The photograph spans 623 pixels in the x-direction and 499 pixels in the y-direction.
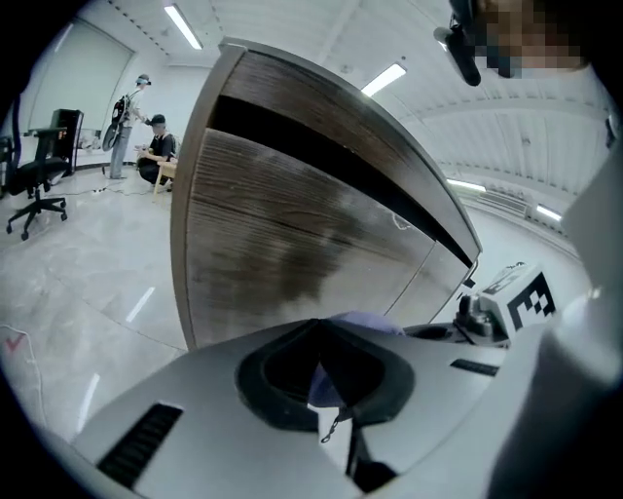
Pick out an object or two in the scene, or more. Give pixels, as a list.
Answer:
- office chair (34, 186)
- crouching person (154, 147)

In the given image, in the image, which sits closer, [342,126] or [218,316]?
[342,126]

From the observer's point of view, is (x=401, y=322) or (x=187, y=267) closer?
(x=187, y=267)

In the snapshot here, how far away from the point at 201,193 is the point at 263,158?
6.2 cm

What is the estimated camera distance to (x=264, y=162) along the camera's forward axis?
0.364ft

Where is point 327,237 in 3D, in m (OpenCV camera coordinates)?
(0.015, -0.013, 0.163)

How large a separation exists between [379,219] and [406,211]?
0.178 feet

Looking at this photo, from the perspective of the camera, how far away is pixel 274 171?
0.117 metres

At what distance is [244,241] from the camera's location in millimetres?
138

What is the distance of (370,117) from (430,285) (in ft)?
1.271

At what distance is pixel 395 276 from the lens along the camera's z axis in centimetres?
24.1

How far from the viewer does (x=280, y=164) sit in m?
0.116

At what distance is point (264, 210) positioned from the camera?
13.0 cm

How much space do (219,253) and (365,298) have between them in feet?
0.754

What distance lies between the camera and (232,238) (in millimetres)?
132

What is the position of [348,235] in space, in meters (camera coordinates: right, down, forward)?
(0.040, -0.016, 0.170)

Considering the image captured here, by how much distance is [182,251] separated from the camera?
12.2 centimetres

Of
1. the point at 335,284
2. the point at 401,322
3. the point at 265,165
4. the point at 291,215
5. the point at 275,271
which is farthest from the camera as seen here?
the point at 401,322
